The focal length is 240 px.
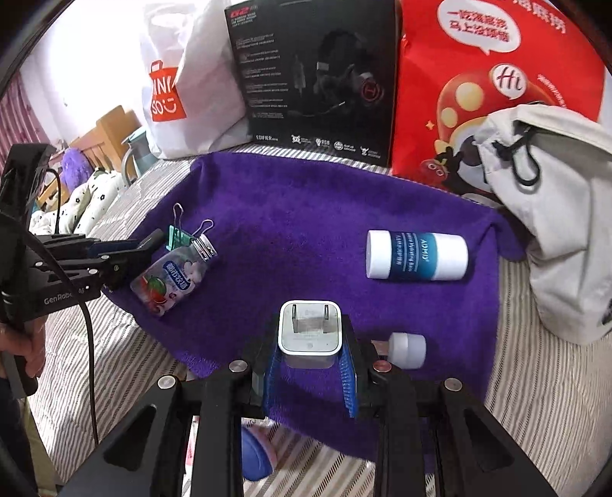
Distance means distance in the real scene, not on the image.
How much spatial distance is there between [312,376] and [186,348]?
0.277 feet

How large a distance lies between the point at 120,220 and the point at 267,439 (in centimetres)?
37.4

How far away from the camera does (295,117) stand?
27.9cm

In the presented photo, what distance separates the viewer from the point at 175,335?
0.454ft

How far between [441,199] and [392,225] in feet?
0.172

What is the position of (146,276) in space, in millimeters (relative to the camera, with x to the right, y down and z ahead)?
(-130, 21, 160)

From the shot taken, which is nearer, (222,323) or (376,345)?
(376,345)

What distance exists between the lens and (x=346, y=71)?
0.201 meters

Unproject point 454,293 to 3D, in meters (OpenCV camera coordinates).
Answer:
(0.118, 0.034, 0.159)

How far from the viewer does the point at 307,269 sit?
191 mm

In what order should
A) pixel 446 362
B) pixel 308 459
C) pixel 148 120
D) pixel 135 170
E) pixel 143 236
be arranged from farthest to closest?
pixel 135 170, pixel 148 120, pixel 143 236, pixel 446 362, pixel 308 459

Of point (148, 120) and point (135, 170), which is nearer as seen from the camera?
point (148, 120)

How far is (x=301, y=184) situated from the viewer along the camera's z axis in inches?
9.49

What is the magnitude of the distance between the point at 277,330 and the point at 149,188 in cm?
37.5

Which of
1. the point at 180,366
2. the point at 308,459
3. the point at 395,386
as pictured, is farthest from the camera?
the point at 180,366

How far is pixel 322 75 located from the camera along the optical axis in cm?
21.6

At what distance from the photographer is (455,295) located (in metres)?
0.158

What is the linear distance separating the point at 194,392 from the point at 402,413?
0.066 m

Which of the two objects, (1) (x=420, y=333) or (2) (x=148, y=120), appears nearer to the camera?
(1) (x=420, y=333)

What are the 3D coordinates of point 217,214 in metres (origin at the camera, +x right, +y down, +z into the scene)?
(-0.098, -0.038, 0.247)

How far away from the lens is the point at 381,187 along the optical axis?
8.14 inches

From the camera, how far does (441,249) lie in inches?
5.80

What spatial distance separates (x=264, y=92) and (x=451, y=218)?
27.3 centimetres
